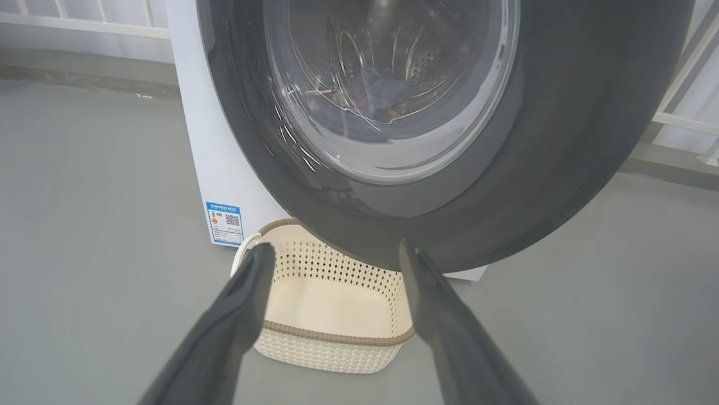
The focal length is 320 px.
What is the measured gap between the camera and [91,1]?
3.388 feet

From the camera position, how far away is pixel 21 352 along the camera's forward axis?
17.19 inches

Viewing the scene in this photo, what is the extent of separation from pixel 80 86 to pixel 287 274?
3.986ft

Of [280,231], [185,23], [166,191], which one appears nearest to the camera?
[185,23]

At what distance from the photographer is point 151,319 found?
515 mm

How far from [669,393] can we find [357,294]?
0.570 meters

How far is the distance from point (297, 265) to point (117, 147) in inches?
28.88

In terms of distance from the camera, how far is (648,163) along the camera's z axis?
48.64 inches

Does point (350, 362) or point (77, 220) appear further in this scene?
point (77, 220)

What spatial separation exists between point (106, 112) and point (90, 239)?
2.217 feet

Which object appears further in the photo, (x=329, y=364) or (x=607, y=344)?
(x=607, y=344)

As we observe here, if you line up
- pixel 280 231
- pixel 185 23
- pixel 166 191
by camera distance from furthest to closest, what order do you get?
pixel 166 191
pixel 280 231
pixel 185 23

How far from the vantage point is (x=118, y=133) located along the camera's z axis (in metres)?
0.968

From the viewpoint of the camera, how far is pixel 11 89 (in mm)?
1053

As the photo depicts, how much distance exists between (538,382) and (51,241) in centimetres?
95.3

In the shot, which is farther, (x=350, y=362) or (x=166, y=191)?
(x=166, y=191)

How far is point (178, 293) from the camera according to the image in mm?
562

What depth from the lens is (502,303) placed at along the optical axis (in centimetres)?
65.6

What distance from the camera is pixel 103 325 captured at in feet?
1.617

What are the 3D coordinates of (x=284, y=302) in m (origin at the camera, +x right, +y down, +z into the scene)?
(-0.140, 0.187, 0.587)

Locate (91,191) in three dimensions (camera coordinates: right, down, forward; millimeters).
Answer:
(-662, -27, 734)

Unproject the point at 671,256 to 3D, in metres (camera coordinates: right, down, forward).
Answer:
(0.849, 0.147, 0.863)

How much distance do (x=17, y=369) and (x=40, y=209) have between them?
405mm
